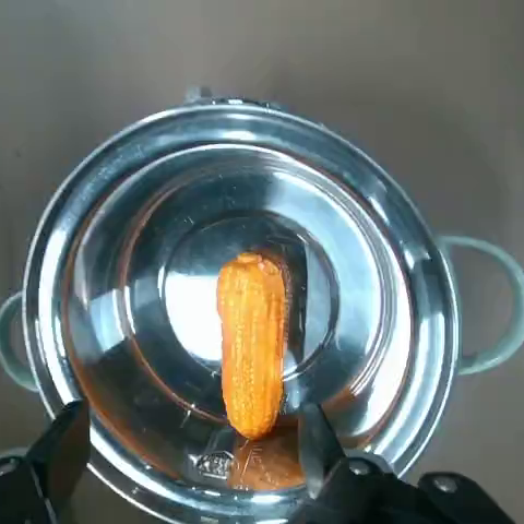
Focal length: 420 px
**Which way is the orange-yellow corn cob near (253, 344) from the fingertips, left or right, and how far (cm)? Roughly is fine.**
3 to the right

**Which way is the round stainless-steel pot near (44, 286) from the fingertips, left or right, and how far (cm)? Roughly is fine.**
10 to the left

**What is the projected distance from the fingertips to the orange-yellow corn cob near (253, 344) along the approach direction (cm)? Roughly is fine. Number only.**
12

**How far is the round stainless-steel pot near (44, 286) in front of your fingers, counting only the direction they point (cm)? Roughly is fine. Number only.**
10

